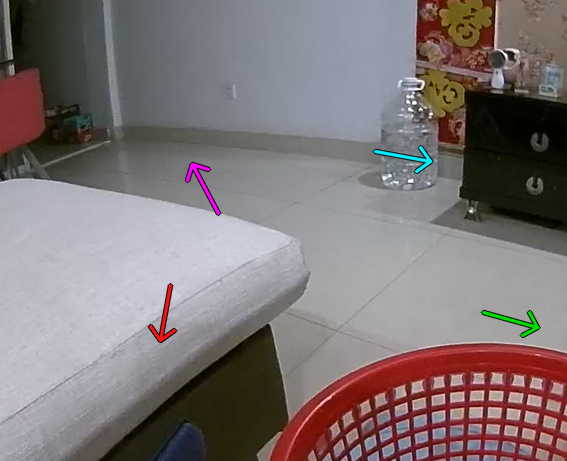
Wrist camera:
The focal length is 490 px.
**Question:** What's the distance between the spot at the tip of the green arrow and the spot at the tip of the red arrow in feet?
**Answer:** approximately 3.0 ft

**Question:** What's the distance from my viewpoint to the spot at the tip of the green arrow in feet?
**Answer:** approximately 3.3 ft

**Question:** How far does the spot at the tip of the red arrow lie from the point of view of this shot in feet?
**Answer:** approximately 1.4 ft

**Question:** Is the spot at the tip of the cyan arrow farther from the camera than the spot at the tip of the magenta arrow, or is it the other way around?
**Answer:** the spot at the tip of the magenta arrow

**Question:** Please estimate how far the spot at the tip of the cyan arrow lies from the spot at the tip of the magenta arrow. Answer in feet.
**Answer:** approximately 4.1 ft

